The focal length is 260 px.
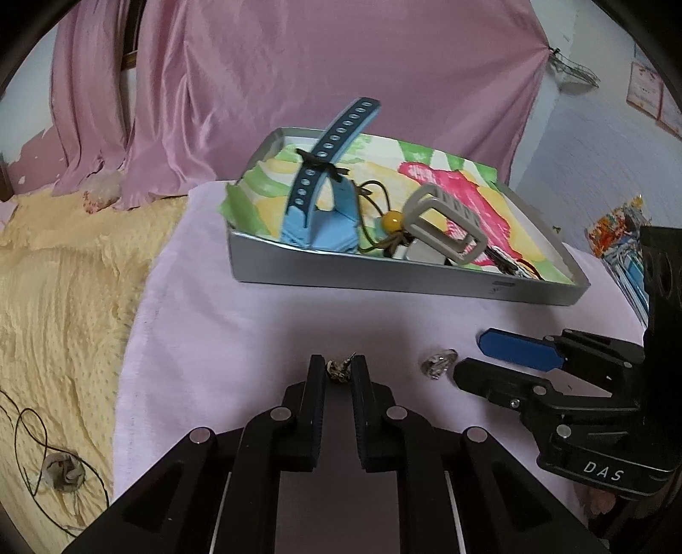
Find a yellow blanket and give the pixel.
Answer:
(56,298)

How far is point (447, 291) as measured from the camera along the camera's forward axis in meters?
0.17

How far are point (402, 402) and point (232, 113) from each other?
879 mm

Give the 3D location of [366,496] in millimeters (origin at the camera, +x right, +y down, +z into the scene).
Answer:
(13, 87, 90)

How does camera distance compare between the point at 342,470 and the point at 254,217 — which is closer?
the point at 342,470

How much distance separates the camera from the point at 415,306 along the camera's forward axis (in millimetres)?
164

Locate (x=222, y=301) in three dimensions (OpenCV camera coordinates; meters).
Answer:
(-0.067, 0.002, 0.142)

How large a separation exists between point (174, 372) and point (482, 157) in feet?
4.05

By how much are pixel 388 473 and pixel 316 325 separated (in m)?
0.09

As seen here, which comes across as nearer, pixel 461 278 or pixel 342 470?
pixel 342 470

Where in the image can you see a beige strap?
[443,222]

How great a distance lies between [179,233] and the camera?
0.17 m

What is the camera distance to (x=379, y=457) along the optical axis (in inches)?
2.57

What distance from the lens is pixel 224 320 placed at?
134 mm

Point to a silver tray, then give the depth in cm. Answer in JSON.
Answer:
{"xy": [383, 283], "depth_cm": 15.8}

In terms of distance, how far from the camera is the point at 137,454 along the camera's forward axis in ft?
0.25

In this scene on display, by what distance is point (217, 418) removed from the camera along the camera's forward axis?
0.10m

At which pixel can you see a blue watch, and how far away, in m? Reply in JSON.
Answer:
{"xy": [323, 179], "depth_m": 0.125}

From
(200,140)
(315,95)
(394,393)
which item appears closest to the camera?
(394,393)

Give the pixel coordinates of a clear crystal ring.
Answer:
[439,362]

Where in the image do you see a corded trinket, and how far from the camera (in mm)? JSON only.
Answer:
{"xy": [391, 221], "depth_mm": 177}

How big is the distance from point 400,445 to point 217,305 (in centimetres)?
11.9

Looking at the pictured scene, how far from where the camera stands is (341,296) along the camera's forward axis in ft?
0.52
